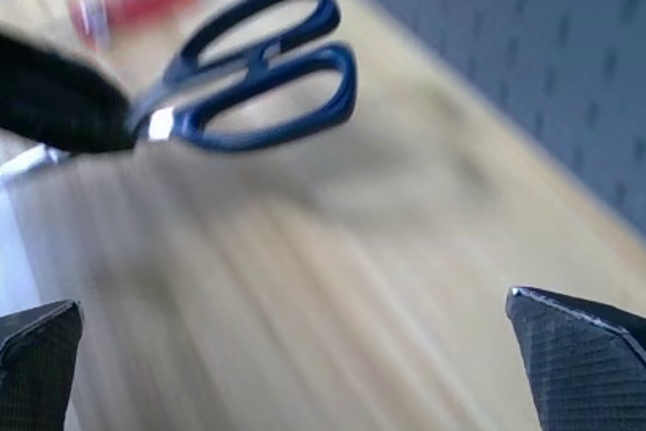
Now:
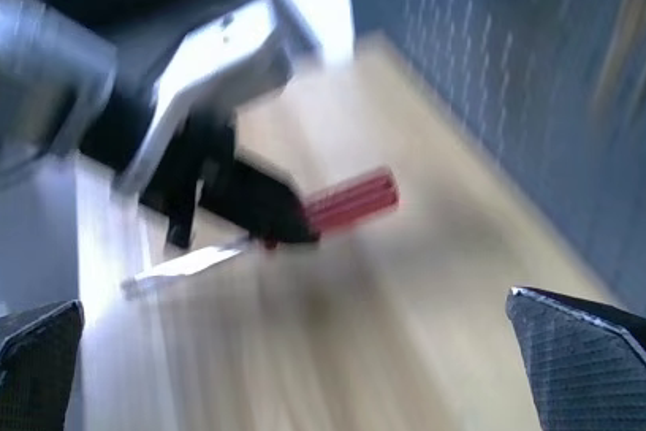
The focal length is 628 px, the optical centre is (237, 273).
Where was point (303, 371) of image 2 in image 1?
hidden
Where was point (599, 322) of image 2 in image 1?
on the gripper
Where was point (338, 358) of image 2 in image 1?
hidden
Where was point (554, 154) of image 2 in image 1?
out of view
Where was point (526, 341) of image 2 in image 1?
on the gripper
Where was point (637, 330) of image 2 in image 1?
on the gripper
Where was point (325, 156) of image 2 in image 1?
out of view
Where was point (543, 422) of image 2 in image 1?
on the gripper
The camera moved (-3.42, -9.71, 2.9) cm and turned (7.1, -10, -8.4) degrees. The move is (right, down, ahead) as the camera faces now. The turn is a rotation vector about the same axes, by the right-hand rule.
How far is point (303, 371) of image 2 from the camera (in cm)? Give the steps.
Same point in image 1: hidden, so can't triangulate
Depth by eye ~ 33.9 cm
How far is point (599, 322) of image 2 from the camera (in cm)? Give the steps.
Same point in image 1: it moves with the camera, so can't triangulate
Depth by eye ~ 7.9 cm
